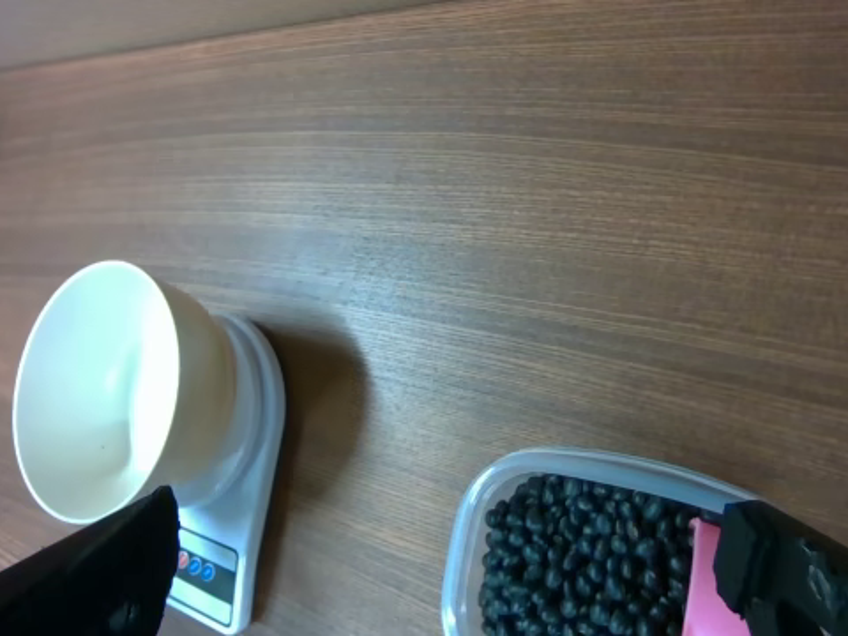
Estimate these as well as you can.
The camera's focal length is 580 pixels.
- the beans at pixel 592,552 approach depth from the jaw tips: 12.1 centimeters
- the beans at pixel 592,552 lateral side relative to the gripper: right
